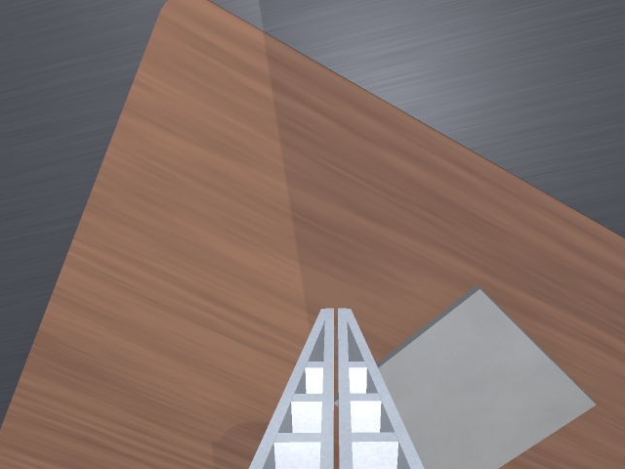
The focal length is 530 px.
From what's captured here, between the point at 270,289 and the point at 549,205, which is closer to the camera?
the point at 549,205

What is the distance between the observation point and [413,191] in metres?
0.24

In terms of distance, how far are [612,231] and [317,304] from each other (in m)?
0.15

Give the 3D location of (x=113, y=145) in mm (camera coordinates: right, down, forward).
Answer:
(-87, -39, 239)

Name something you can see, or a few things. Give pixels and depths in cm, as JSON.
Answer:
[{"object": "tile", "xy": [478, 387], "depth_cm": 27.7}]

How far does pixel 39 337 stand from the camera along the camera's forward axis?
28.3 cm

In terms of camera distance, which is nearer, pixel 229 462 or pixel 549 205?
pixel 549 205

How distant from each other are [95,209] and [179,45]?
0.09m

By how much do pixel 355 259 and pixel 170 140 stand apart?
100mm

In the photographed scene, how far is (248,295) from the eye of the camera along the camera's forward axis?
0.27m

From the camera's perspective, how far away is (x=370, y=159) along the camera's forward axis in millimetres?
235

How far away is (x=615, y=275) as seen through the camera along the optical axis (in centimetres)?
25.2

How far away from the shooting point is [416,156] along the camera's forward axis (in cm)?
23.4

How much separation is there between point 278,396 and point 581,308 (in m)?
0.16

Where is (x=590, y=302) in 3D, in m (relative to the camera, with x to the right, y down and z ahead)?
(0.139, 0.034, 0.259)

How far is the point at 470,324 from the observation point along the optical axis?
26.2 centimetres

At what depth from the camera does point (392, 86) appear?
0.737 feet

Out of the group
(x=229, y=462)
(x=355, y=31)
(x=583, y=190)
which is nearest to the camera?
(x=355, y=31)
